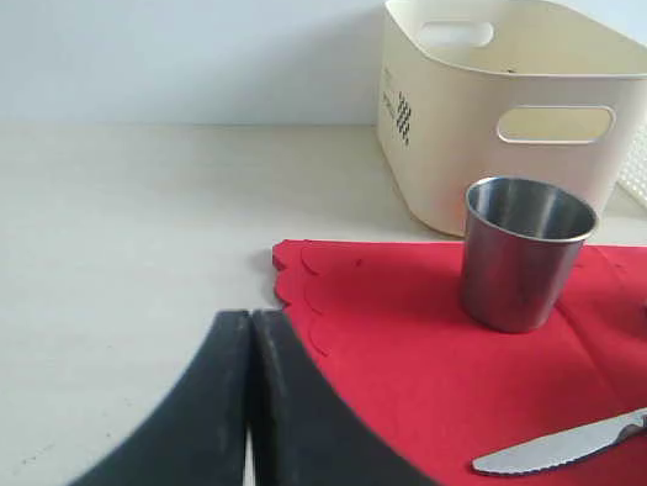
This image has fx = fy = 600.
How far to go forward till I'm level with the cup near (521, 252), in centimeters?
22cm
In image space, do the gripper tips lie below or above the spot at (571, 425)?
Above
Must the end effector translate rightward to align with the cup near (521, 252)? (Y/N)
Y
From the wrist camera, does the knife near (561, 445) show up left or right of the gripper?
Right
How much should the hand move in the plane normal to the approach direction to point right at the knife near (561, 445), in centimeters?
16cm to the right / 16cm down
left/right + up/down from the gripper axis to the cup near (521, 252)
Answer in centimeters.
16cm to the right / 9cm down
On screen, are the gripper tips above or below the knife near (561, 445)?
Above
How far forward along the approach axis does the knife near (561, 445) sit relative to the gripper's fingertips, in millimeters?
148mm
